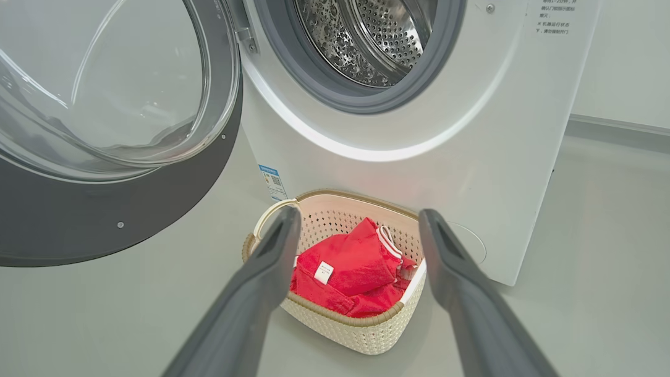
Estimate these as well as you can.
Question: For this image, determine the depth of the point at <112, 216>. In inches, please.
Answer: 14.0 in

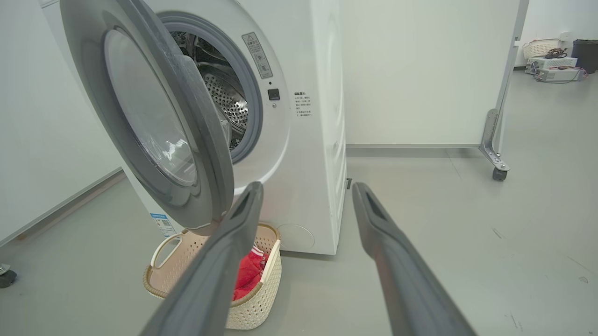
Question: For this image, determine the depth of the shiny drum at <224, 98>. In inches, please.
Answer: 19.7 in

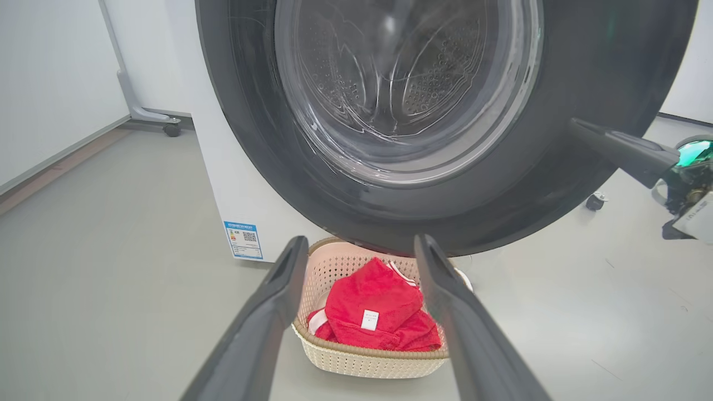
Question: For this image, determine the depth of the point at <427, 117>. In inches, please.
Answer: 17.2 in

